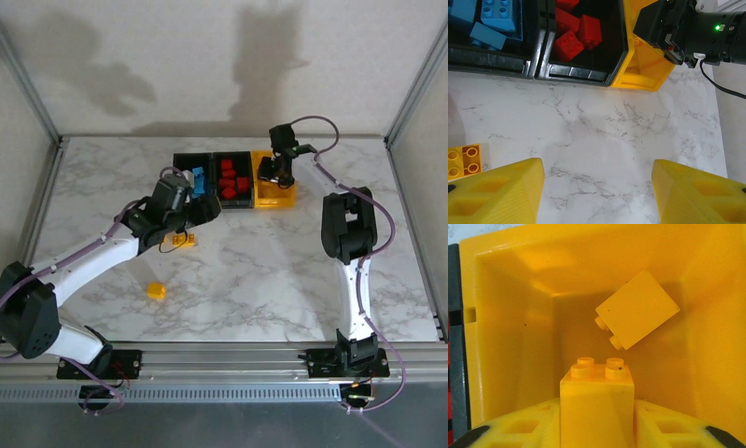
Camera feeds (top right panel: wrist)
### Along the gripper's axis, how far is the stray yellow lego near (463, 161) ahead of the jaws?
6.5 centimetres.

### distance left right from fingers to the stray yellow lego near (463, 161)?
13.8 centimetres left.

